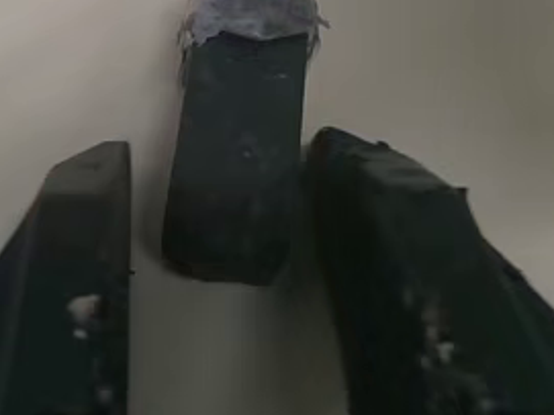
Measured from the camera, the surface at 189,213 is 9.4 cm away.
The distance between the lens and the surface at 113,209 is 7.5 cm.
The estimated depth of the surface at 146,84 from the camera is 10.8 cm.
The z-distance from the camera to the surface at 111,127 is 10.4 cm.
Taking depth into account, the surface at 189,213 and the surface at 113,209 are 1.9 cm apart.
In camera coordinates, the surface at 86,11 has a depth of 11.1 cm.
